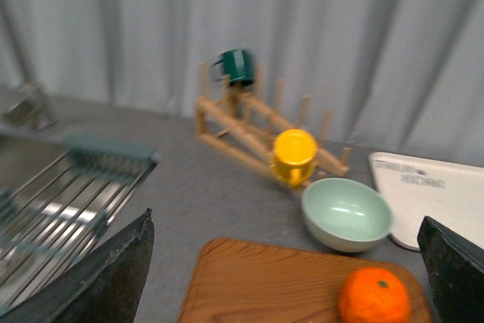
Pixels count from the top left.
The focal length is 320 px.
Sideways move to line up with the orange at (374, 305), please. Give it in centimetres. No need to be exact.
12 centimetres right

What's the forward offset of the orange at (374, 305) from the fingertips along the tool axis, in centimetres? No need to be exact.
~14 centimetres

